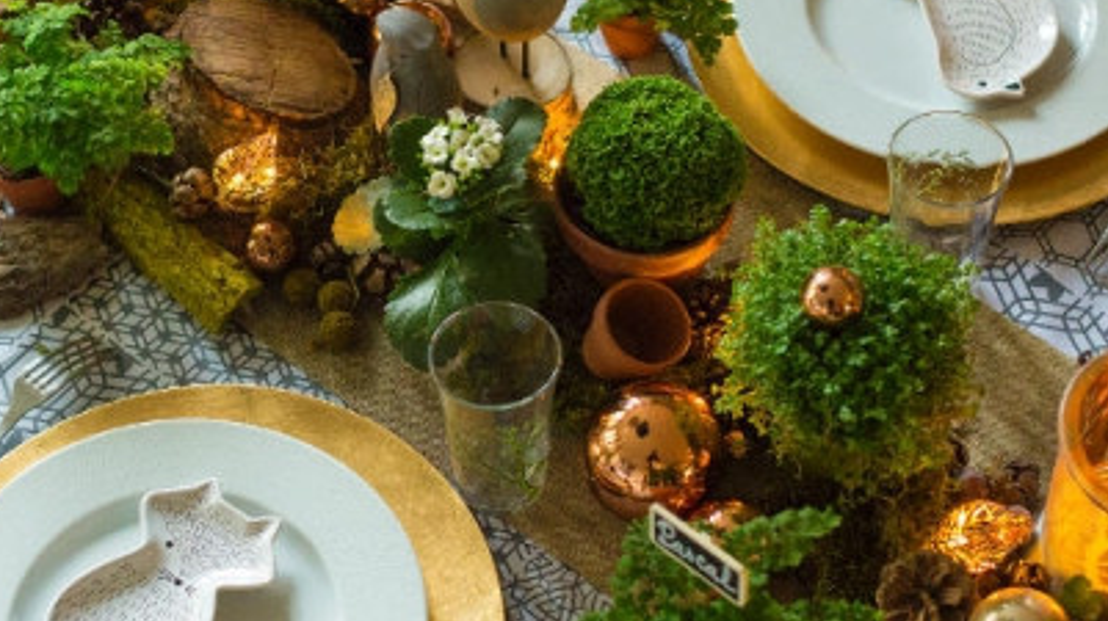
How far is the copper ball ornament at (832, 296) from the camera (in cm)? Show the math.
Edges: (800, 296), (864, 296)
Real span ≈ 4.1 cm
Span in the image = 864 − 800 = 64 px
Focal length ≈ 1820 px
Distance = focal length × real span ÷ span in the image = 1820 × 4.1 ÷ 64 = 116.6 cm
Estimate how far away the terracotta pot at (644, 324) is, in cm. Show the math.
Edges: (583, 336), (694, 336)
Real span ≈ 8.0 cm
Span in the image = 694 − 583 = 111 px
Distance = focal length × real span ÷ span in the image = 1820 × 8.0 ÷ 111 = 131.2 cm
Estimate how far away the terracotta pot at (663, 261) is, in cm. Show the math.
Edges: (551, 205), (728, 237)
Real span ≈ 13.2 cm
Span in the image = √((728 − 551)² + (237 − 205)²) = 180 px
Distance = focal length × real span ÷ span in the image = 1820 × 13.2 ÷ 180 = 133.5 cm
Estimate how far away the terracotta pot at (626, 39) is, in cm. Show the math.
Edges: (600, 35), (660, 35)
Real span ≈ 5.0 cm
Span in the image = 660 − 600 = 60 px
Distance = focal length × real span ÷ span in the image = 1820 × 5.0 ÷ 60 = 151.7 cm
